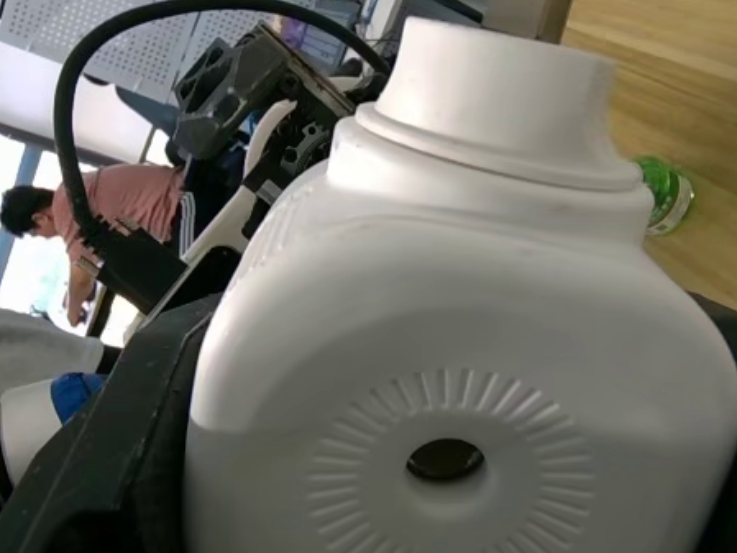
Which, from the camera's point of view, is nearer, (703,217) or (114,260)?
(114,260)

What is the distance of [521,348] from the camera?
0.204ft

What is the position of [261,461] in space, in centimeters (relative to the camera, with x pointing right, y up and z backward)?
(-1.1, -1.9, -6.5)

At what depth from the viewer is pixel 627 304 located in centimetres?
6.1

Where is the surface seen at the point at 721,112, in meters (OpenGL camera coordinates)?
(0.214, 0.099, -0.373)

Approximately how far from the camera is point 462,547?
7.1cm

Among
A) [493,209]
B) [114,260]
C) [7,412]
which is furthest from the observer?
[7,412]

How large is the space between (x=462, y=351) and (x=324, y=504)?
23mm

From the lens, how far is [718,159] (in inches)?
14.48

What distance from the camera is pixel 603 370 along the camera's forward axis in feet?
0.205

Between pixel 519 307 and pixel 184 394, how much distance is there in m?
0.037

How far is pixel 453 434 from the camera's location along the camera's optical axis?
0.219 feet

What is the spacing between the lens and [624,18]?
0.468 meters

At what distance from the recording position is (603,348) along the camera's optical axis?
6.2 centimetres

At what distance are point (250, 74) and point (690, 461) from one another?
0.554 feet

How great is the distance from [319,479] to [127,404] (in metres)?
0.021

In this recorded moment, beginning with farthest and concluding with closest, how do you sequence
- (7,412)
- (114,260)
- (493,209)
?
(7,412) > (114,260) > (493,209)

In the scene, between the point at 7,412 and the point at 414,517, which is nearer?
the point at 414,517

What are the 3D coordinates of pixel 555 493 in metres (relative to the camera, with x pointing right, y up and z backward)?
(0.020, -0.023, -0.068)

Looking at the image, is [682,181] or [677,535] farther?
[682,181]

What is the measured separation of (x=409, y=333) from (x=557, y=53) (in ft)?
0.100

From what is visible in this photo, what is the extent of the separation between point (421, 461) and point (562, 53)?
46mm

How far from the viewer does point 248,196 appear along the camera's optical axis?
19.4 centimetres
